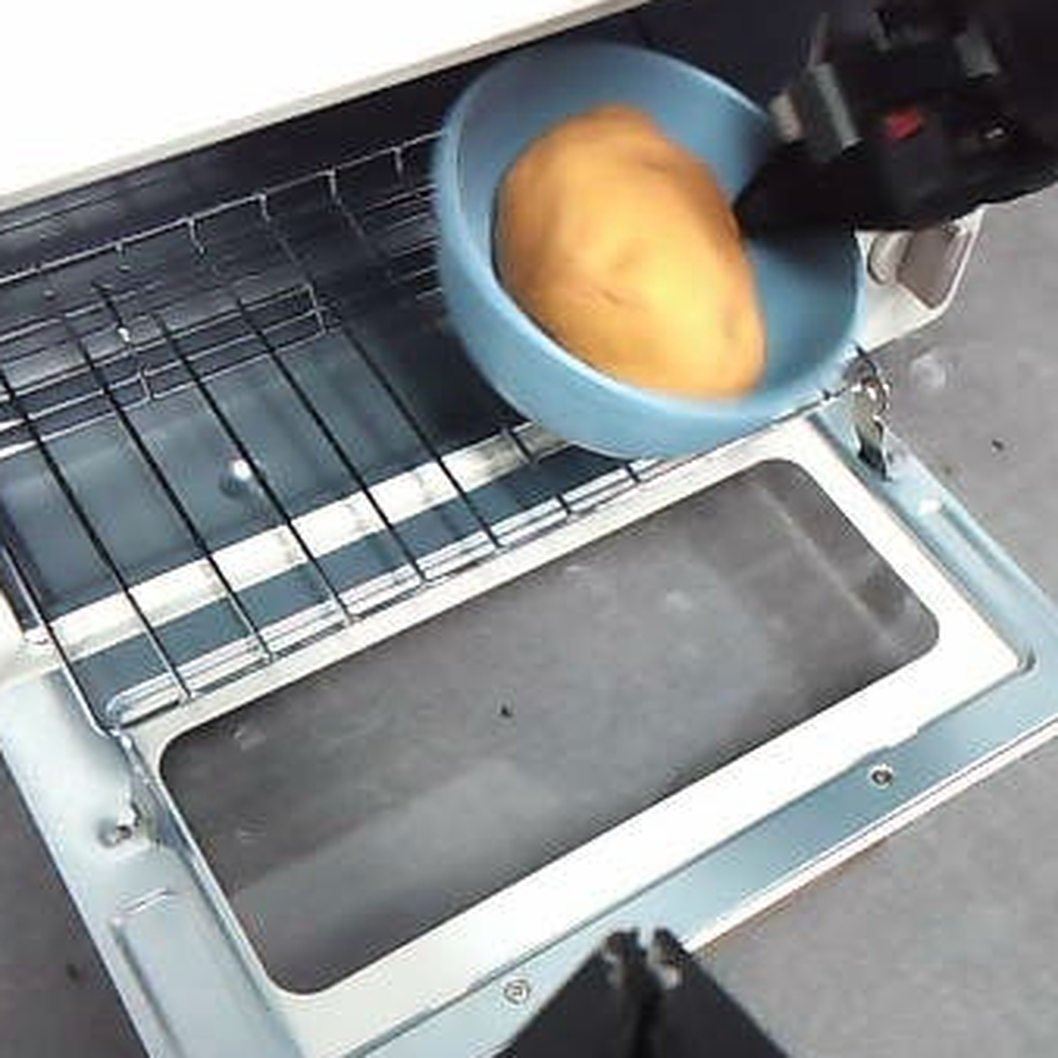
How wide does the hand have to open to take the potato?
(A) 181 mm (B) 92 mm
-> B
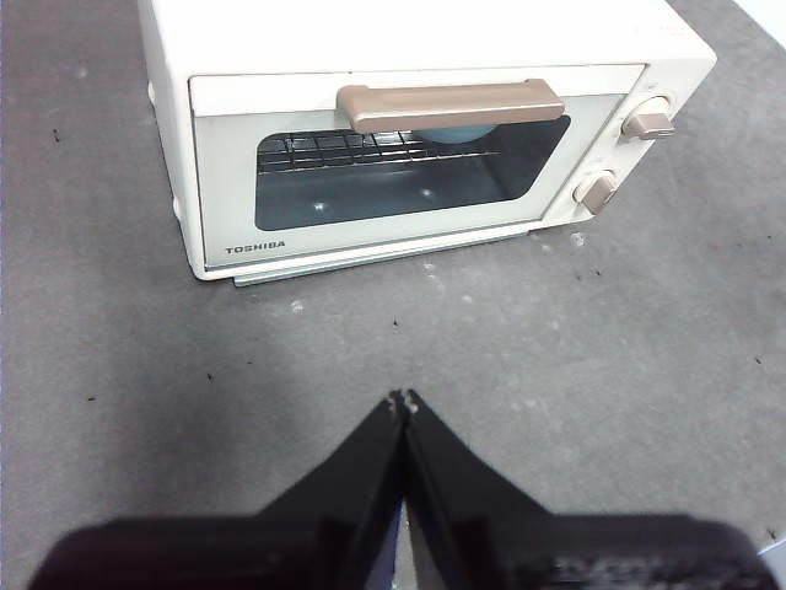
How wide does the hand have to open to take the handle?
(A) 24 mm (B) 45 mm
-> A
